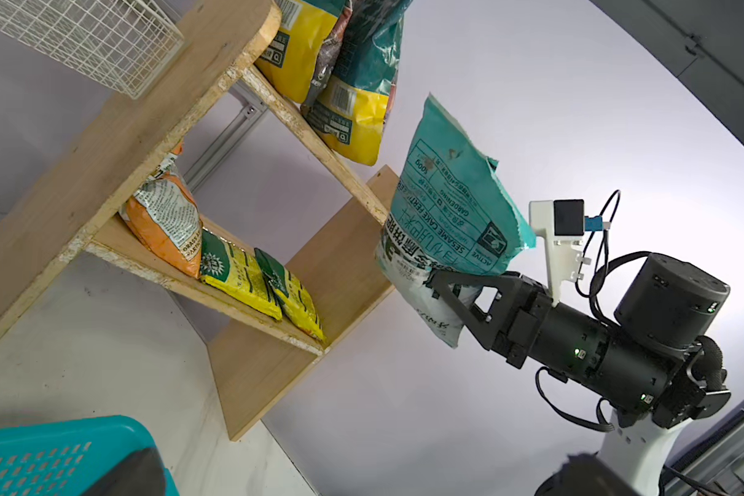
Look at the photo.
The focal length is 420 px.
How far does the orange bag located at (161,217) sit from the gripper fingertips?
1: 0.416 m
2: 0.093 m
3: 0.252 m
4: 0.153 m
1
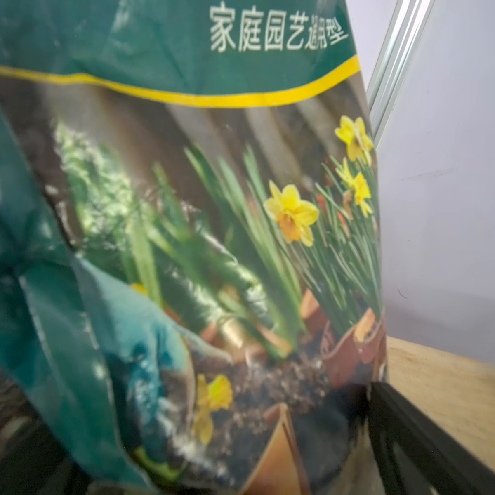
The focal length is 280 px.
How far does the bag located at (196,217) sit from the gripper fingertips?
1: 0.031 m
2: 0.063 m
2
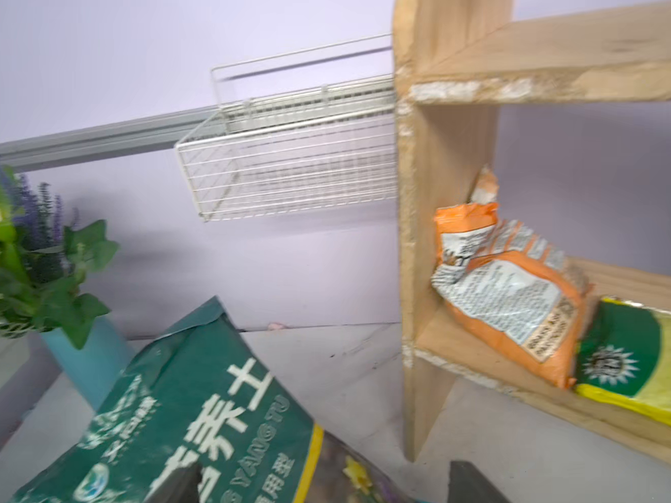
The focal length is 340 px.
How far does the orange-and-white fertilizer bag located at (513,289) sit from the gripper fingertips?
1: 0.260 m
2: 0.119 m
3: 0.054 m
1
